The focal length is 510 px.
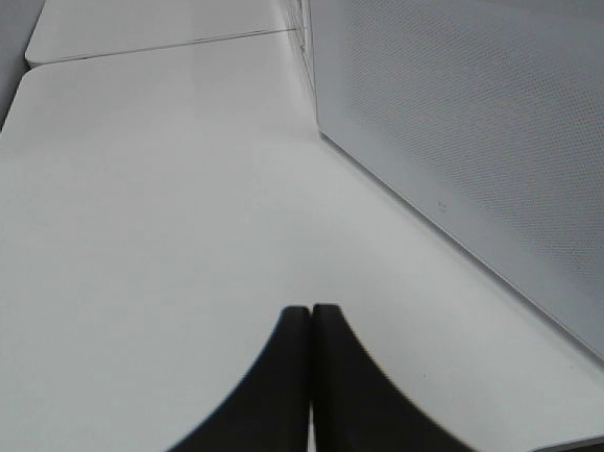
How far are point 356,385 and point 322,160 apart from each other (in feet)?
1.49

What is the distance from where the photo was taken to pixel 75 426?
37.5cm

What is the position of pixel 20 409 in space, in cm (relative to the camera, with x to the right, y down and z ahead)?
(-20.6, 13.4, 38.7)

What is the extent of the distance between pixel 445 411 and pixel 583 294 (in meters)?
0.12

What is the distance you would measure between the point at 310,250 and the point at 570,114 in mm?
239

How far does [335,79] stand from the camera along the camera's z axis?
470 mm

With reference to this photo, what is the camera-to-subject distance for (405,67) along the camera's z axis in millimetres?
375

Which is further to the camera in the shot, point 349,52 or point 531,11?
point 349,52

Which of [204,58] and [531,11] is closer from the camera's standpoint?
[531,11]

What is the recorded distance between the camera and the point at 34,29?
0.77 m

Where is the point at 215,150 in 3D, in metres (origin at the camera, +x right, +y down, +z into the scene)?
(-0.094, -0.082, 0.556)

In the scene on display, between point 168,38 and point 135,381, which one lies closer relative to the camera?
point 135,381

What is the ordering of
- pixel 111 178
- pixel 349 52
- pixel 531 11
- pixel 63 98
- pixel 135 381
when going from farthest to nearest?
pixel 63 98 → pixel 111 178 → pixel 349 52 → pixel 135 381 → pixel 531 11

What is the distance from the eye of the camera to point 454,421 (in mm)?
351

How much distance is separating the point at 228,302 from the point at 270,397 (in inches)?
13.95

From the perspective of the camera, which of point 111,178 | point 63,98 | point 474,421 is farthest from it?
point 63,98

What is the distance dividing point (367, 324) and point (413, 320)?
3.6 centimetres

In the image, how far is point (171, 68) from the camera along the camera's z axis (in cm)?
67.0

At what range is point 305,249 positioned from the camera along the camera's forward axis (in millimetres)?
456

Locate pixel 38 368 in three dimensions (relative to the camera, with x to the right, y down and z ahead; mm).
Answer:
(-203, 110, 408)

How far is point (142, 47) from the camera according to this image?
71.0cm

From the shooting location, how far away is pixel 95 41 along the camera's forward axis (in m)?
0.73

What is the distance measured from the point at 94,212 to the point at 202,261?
136 millimetres
